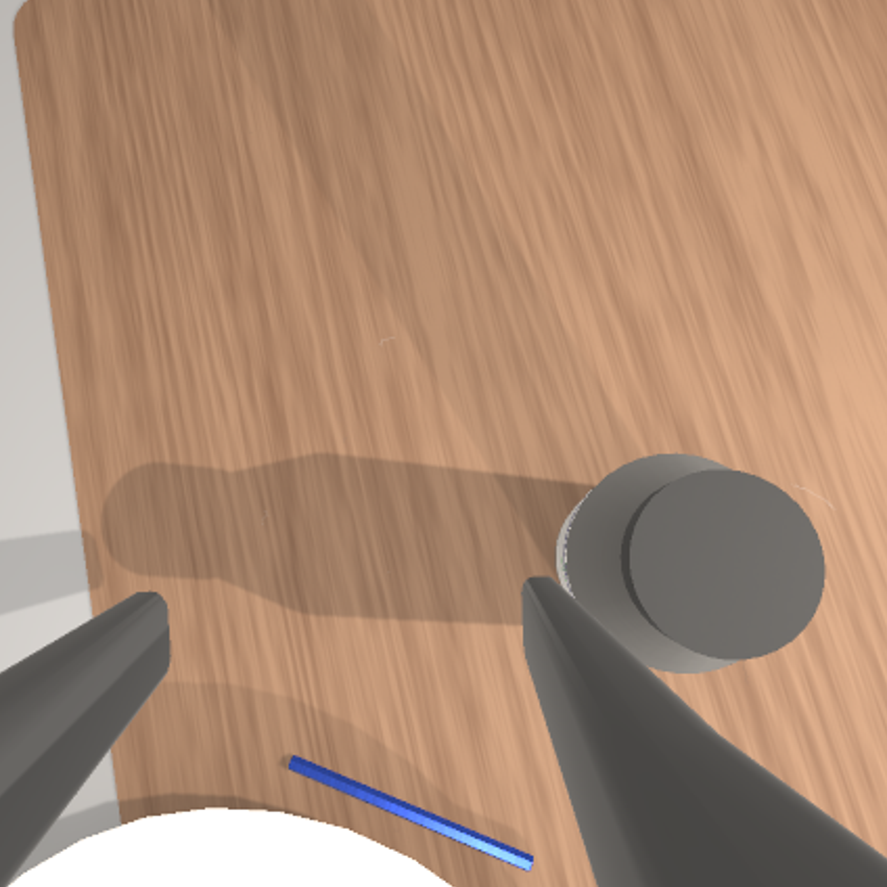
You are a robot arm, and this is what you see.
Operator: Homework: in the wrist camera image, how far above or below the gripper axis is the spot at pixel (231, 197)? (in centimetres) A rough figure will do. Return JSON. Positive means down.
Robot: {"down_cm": -11}
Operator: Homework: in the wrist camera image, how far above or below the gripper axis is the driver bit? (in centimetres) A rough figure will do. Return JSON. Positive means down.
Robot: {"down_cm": 10}
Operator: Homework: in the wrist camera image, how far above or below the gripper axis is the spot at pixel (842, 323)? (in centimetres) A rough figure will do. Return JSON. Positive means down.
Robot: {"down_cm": -6}
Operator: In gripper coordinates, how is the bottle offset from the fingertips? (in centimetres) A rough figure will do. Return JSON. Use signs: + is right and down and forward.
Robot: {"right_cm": 6, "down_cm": -1, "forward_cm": -1}
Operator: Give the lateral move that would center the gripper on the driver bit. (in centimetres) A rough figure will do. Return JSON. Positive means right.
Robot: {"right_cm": 1}
